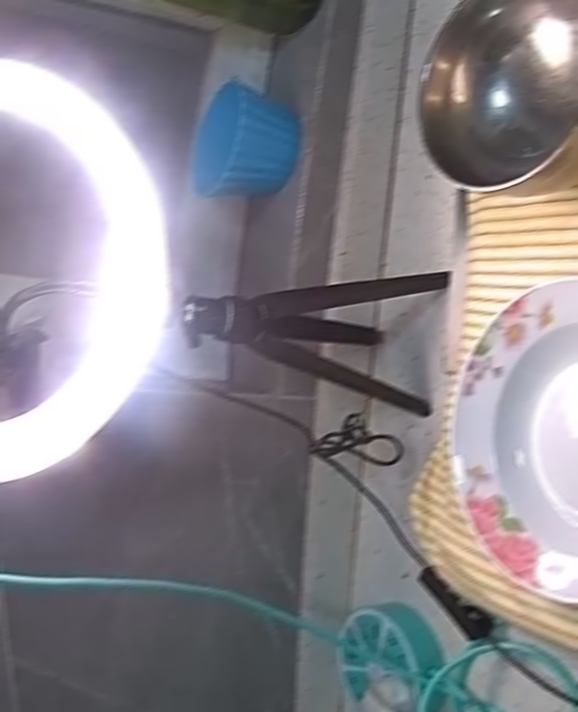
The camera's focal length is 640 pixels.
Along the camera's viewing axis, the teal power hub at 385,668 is 0.473 m out.
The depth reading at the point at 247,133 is 0.520 m.
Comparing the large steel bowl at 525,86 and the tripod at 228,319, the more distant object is the tripod.
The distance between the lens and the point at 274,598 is 0.564 m.
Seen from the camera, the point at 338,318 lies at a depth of 0.560 m.
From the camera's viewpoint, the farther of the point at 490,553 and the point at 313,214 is the point at 313,214.
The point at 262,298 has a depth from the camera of 0.441 m.
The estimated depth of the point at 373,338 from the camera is 0.564 m.
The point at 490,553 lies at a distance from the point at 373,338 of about 0.254 m.
